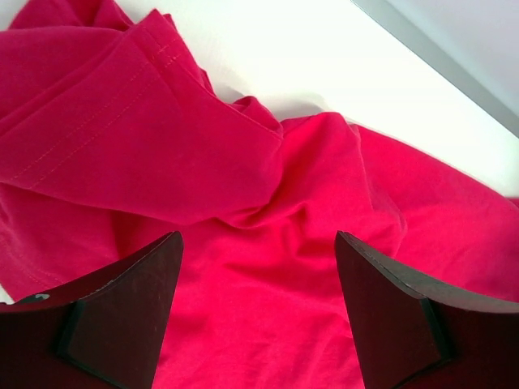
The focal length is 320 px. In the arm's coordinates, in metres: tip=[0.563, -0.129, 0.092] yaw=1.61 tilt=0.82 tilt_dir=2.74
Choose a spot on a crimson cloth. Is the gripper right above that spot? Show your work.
Crimson cloth: pixel (123, 151)
Where the gripper would land: (226, 216)
Error right in the picture ≈ -0.056 m
Error up in the picture ≈ 0.039 m
Picture right, in the arm's axes = (cos(yaw), sin(yaw)) = (cos(1.61), sin(1.61)) = (-0.039, 0.999)
Picture up, in the arm's axes = (-sin(yaw), cos(yaw)) = (-0.999, -0.039)
Move = error right * picture right + error up * picture up = -0.056 * (-0.039, 0.999) + 0.039 * (-0.999, -0.039) = (-0.037, -0.057) m
Target = tip + move = (0.563, -0.129) + (-0.037, -0.057) = (0.526, -0.186) m
Length of the move = sqrt((-0.037)^2 + (-0.057)^2) = 0.068 m
Lined up (within 0.02 m)? 0.068 >= 0.02, so no
